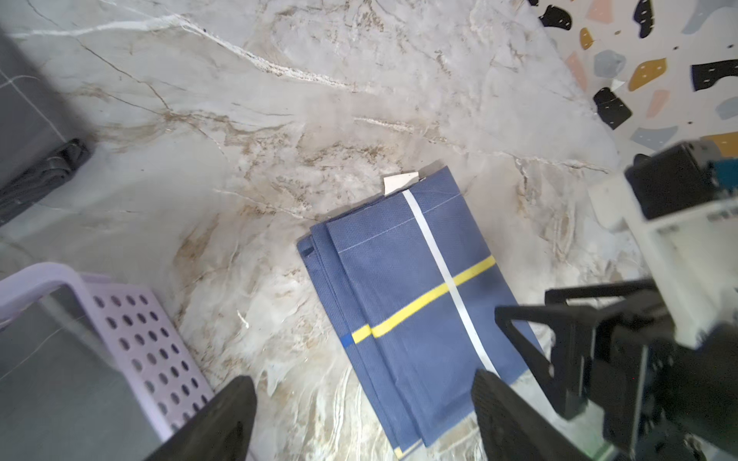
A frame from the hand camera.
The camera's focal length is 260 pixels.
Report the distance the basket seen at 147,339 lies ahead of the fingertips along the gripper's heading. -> 7.1 cm
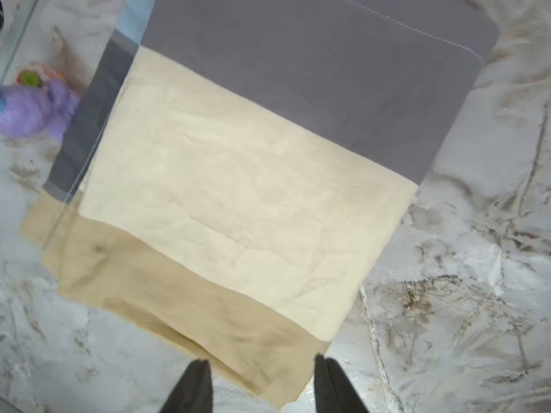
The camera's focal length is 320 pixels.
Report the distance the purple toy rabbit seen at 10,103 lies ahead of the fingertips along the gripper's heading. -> 12.7 cm
